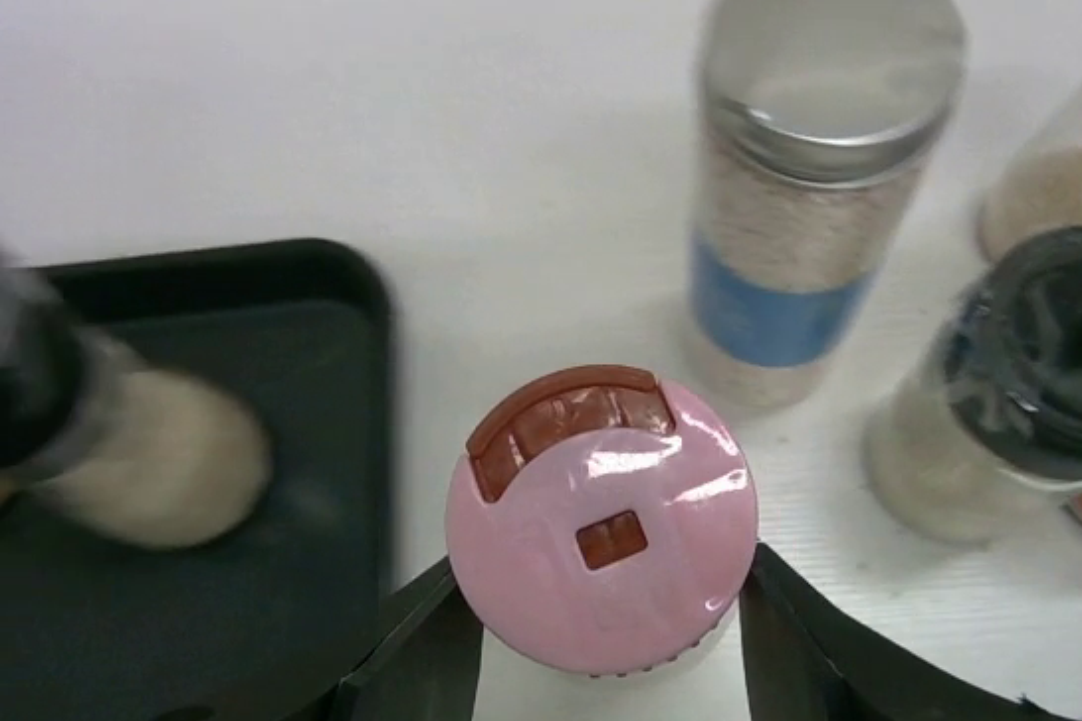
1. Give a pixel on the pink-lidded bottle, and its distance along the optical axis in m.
(601, 517), 0.116 meters
